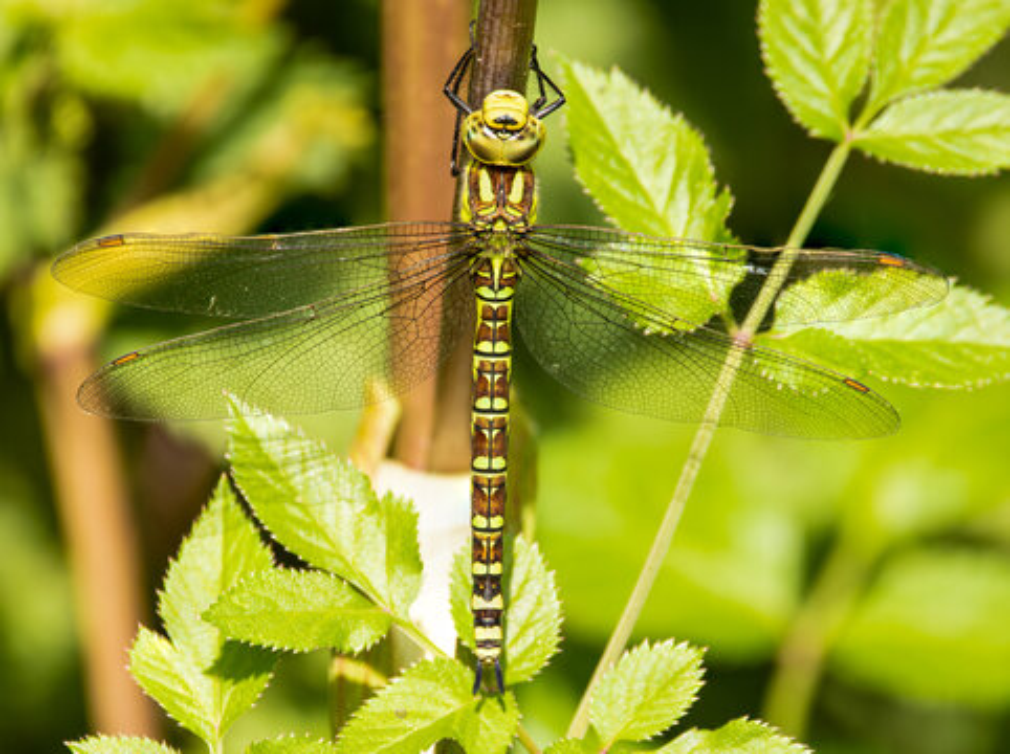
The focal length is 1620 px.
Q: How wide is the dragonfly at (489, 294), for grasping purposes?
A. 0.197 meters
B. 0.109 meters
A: B.
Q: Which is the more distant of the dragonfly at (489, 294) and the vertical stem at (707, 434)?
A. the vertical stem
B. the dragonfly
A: B.
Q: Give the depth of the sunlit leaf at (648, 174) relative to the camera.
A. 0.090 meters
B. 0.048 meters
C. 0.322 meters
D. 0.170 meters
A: D.
